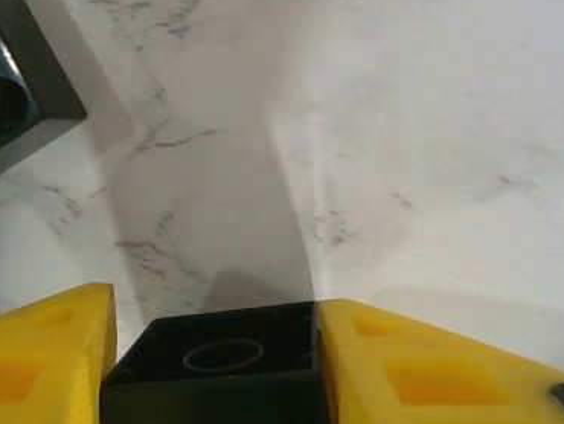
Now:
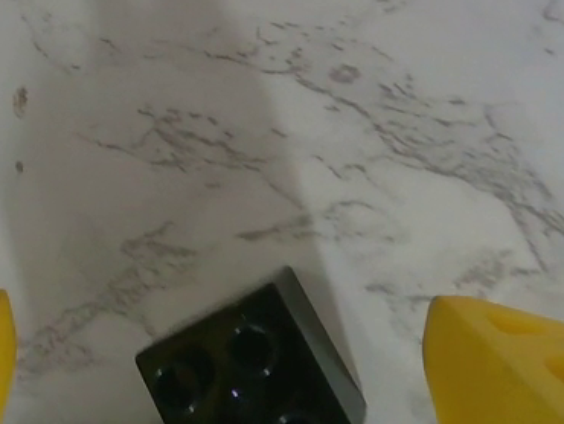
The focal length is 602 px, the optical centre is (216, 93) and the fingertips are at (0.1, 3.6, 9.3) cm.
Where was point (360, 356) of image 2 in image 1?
[84, 68]
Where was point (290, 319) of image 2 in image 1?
out of view
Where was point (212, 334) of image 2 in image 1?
out of view
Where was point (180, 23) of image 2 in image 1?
out of view
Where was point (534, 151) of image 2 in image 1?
out of view
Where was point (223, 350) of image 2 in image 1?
out of view
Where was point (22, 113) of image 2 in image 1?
out of view
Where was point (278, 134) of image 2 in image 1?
out of view
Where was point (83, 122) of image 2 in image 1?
out of view
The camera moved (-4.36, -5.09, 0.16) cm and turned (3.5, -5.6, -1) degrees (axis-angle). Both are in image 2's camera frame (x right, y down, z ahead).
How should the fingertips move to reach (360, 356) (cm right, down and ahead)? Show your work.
In image 1: (84, 68)
Lens distortion: small
With the camera's turn undone = (84, 68) rotated by (-3.5, 5.6, 1) degrees = (145, 103)
Parallax in y = 103 − 356 = -253 px
Pixels from centre = 103 − 93 = 10 px
Depth = (focal length × move down − pixels from centre × move ahead) ÷ parallax = (602 × (-5.09) − 10 × 0.16) ÷ (-253) = (-3064.18 − 1.6) ÷ (-253) = -3065.78 ÷ (-253) = 12.1 cm
Right of the camera = (x − centre x) × depth ÷ focal length = (360 − 216) × 12.1 ÷ 602 = 2.9 cm
Down from the camera = (y − centre y) × depth ÷ focal length = (356 − 93) × 12.1 ÷ 602 = 5.3 cm
From the fingertips = (right, down, depth) − fingertips = (2.9, 5.3, 12.1) − (0.1, 3.6, 9.3) = (2.8, 1.7, 2.8) cm
Would closing now pinch that exact spot? no
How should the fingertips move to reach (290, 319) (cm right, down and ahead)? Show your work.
In image 1: out of view, so can't triangulate
Estimated depth ≈ 10.6 cm
Right of the camera = (x − centre x) × depth ÷ focal length = (290 − 216) × 10.6 ÷ 602 = 1.3 cm
Down from the camera = (y − centre y) × depth ÷ focal length = (319 − 93) × 10.6 ÷ 602 = 4.0 cm
From the fingertips = (right, down, depth) − fingertips = (1.3, 4.0, 10.6) − (0.1, 3.6, 9.3) = (1.2, 0.4, 1.3) cm
Would closing now pinch that exact spot? maybe
